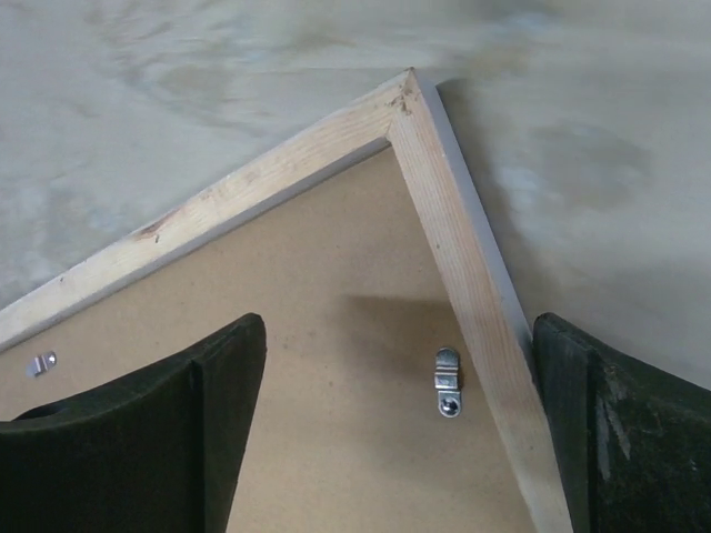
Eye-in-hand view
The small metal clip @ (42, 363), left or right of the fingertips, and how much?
195mm to the left
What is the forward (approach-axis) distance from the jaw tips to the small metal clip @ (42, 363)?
about 43mm
